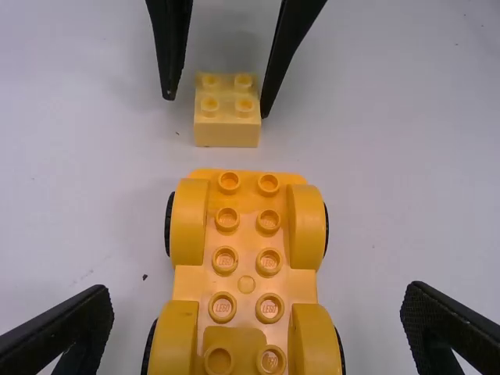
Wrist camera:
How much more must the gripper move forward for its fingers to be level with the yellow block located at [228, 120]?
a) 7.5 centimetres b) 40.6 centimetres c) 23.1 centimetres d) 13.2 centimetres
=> a)
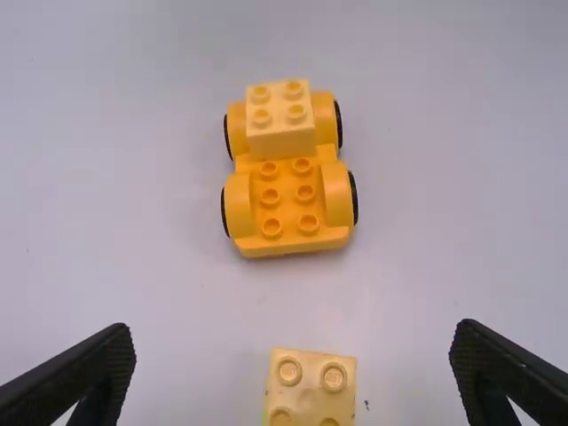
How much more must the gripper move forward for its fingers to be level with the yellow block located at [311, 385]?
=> 1.0 centimetres.
